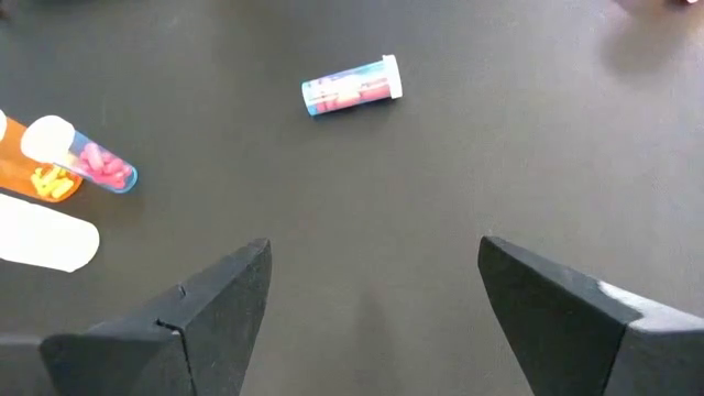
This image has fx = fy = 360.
1. Would moving right or moving left take the gripper away from the orange bottle?
Right.
2. Does steering the gripper right carry it away from the white cap at <47, 138>? Yes or no?
Yes.
